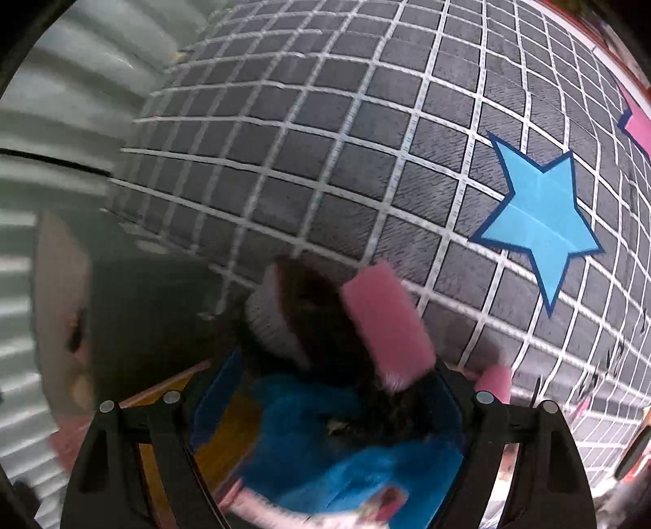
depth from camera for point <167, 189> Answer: 174 millimetres
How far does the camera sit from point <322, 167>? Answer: 147 millimetres
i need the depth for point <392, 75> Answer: 134 millimetres
